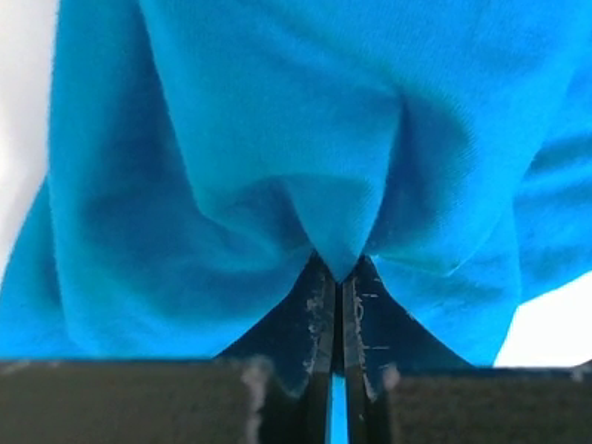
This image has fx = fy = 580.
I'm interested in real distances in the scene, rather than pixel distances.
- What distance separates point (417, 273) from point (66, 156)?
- 9.4 cm
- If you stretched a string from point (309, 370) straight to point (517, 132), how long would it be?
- 7.6 cm
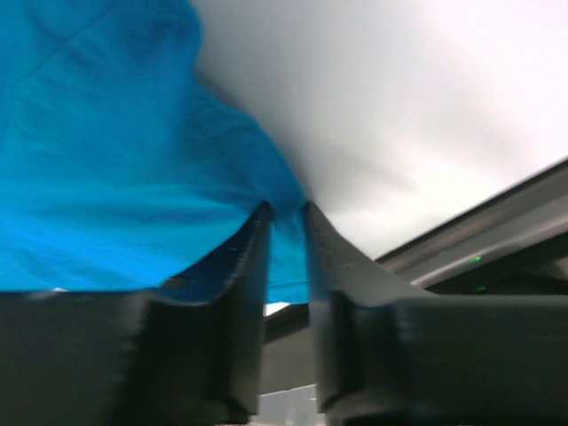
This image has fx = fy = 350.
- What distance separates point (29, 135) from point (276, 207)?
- 10.4 cm
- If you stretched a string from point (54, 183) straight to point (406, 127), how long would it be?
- 15.2 cm
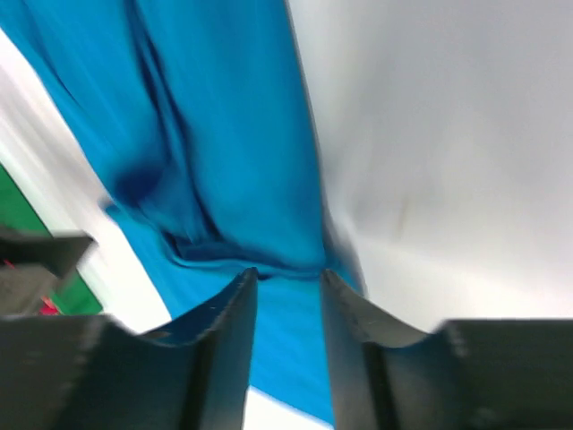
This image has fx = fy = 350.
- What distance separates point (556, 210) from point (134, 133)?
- 22.4 cm
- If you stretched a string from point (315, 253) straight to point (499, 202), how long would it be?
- 10.0 cm
